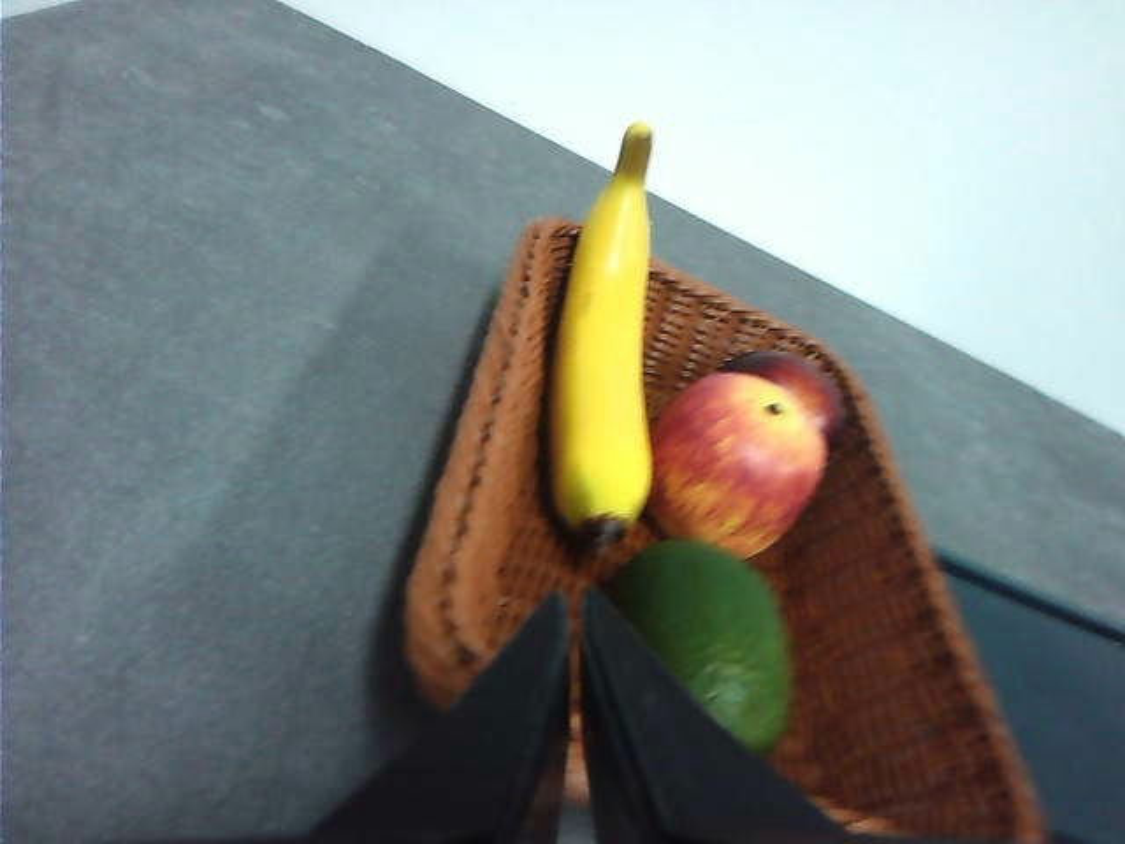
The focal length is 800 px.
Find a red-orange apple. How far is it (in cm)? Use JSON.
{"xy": [739, 461], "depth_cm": 30.1}
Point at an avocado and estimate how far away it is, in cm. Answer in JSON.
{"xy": [718, 637], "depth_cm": 22.9}
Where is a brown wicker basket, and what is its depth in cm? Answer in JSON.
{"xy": [471, 528], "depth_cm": 21.2}
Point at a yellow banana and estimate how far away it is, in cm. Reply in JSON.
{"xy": [602, 378], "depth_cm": 32.1}
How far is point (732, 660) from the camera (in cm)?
22.5
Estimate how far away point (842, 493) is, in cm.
36.7
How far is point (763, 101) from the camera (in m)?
0.667
